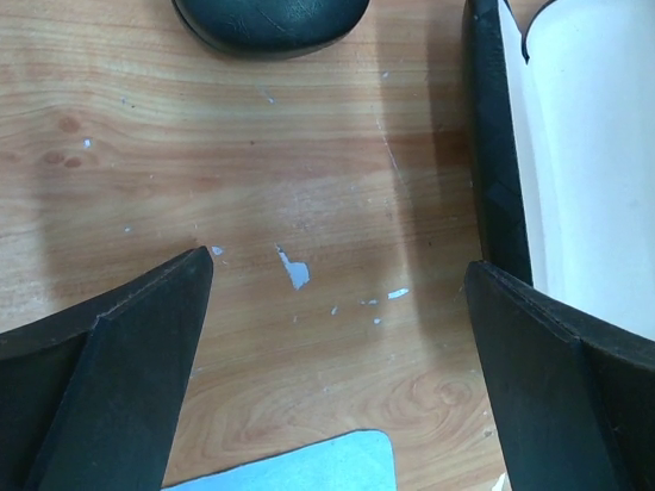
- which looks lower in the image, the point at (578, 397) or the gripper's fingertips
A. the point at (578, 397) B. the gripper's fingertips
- A. the point at (578, 397)
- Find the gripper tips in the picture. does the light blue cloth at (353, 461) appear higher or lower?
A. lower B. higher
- A. lower
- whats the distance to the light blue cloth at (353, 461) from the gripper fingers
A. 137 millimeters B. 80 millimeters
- B. 80 millimeters
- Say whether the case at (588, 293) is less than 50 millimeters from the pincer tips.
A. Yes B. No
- B. No
